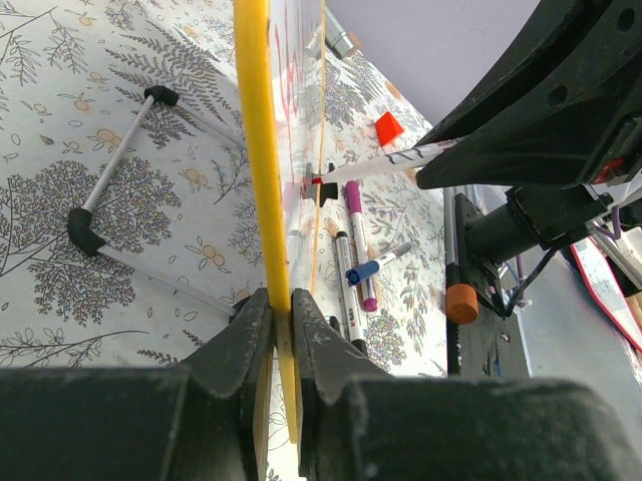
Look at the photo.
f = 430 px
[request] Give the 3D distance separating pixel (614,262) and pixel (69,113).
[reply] 1514 millimeters.
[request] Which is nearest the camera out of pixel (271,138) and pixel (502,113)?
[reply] Pixel (271,138).
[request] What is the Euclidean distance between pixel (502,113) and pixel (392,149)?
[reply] 377 millimeters.
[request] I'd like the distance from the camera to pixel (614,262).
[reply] 1351 millimeters.
